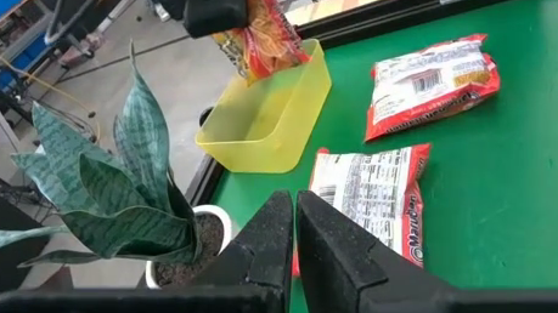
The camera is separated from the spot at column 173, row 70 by 125.0 in.
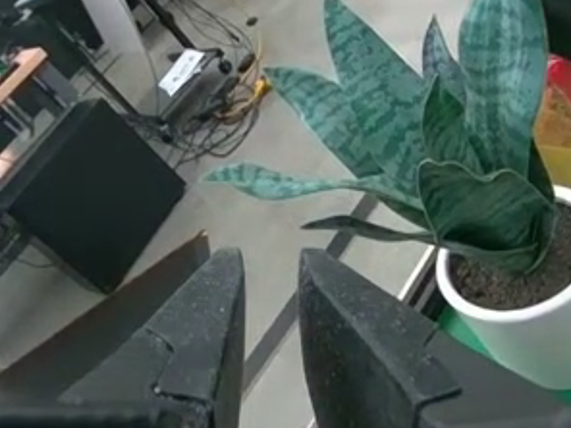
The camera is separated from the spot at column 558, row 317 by 13.2 in.
